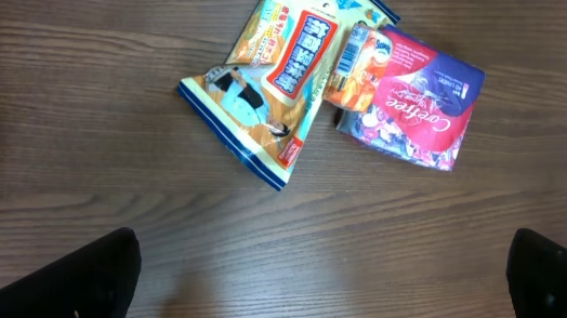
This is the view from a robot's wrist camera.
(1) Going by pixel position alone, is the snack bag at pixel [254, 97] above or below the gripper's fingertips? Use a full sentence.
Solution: In the photo, the snack bag at pixel [254, 97] is above the gripper's fingertips.
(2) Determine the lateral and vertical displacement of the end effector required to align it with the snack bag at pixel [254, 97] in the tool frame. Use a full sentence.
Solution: The sideways and vertical offset from the gripper's axis to the snack bag at pixel [254, 97] is 5.9 cm left and 5.2 cm down.
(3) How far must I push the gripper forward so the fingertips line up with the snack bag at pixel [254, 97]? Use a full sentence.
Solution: In the gripper's forward direction, the gap from the tips to the snack bag at pixel [254, 97] measures 24.0 cm.
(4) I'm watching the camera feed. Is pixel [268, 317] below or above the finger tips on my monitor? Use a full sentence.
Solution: In the image, pixel [268, 317] is below the finger tips.
